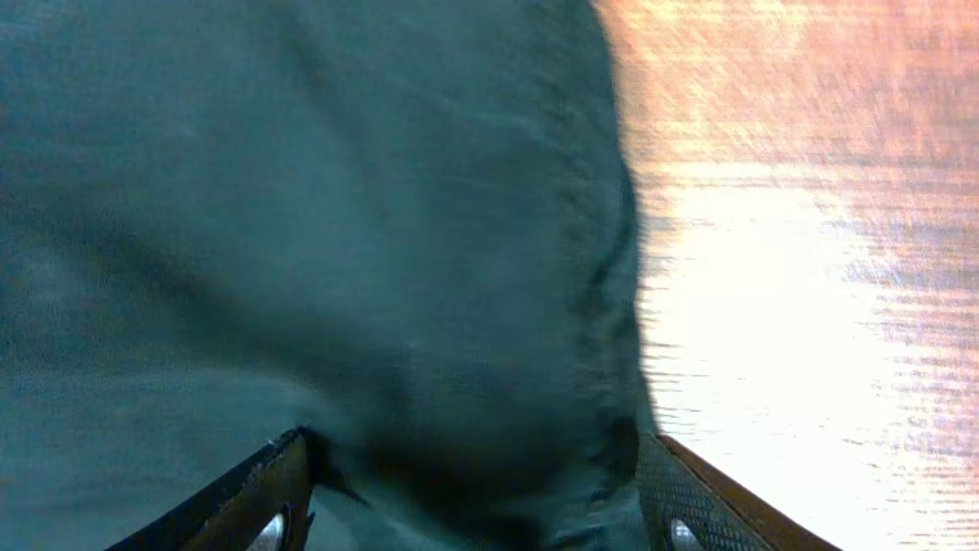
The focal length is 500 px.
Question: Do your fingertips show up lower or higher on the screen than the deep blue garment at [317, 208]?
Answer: lower

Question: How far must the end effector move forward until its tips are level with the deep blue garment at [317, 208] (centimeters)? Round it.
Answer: 4 centimeters

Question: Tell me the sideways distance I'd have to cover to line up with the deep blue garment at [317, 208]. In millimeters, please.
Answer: left by 38 millimeters

